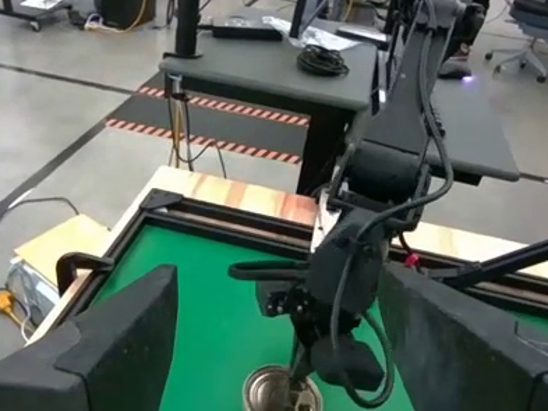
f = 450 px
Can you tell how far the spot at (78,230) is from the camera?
around 156 cm
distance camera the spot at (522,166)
around 289 cm
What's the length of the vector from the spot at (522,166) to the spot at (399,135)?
around 285 cm
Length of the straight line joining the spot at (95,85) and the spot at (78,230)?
around 181 cm
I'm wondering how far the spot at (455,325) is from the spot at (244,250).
around 66 cm
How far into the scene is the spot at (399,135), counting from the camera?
around 42 cm
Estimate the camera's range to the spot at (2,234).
around 183 cm
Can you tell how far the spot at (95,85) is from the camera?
around 302 cm
